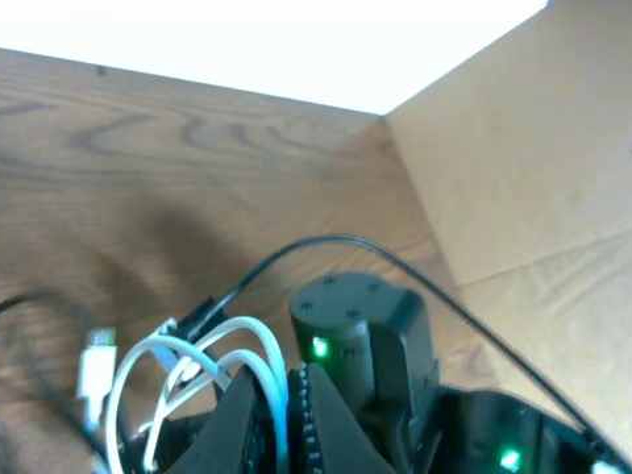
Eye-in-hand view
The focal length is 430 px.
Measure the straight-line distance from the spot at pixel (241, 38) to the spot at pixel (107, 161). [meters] 0.240
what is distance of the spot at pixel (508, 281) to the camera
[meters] 0.860
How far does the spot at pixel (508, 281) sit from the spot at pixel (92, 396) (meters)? 0.763
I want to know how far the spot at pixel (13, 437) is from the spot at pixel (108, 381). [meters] 0.079
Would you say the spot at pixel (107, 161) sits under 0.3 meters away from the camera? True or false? false
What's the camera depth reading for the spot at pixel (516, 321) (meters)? 0.863
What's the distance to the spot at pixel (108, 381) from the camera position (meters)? 0.362
